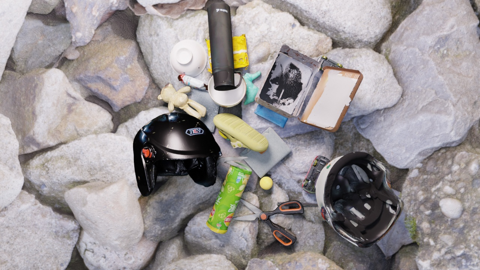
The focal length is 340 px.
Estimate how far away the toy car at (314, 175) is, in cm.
105.3
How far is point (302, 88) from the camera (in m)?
0.90
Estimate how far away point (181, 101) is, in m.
1.02
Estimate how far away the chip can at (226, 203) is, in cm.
106.4
